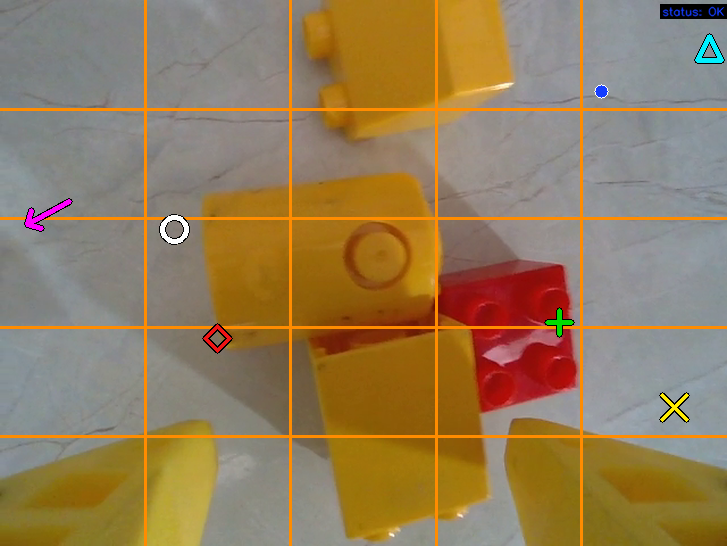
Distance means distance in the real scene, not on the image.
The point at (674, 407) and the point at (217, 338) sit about one hundred thirty-nine millimetres from each other.
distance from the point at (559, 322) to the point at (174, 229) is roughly ninety-two millimetres
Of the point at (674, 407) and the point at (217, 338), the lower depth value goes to the point at (217, 338).
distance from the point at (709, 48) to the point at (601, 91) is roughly thirty-seven millimetres
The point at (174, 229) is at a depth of one hundred six millimetres.
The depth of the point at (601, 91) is one hundred twenty-three millimetres.
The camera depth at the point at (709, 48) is one hundred twenty-nine millimetres.
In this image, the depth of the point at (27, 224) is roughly one hundred millimetres.
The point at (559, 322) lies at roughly one hundred two millimetres from the camera.
